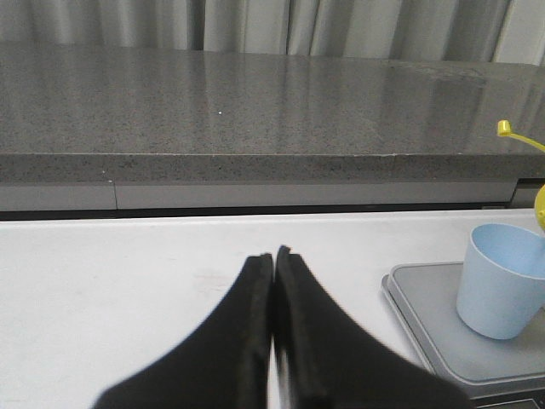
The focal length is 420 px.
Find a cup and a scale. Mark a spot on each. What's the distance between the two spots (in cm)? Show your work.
Cup: pixel (502, 283), depth ≈ 33.8 cm
Scale: pixel (500, 374), depth ≈ 34.3 cm
Offset across the image ≈ 7.6 cm
Depth offset = 34.3 − 33.8 = 0.5 cm
Total distance = √(offset across the image² + depth offset²) = √(7.6² + 0.5²) = 7.6 cm
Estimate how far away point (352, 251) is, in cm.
53.4
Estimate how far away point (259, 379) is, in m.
0.07
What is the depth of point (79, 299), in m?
0.43
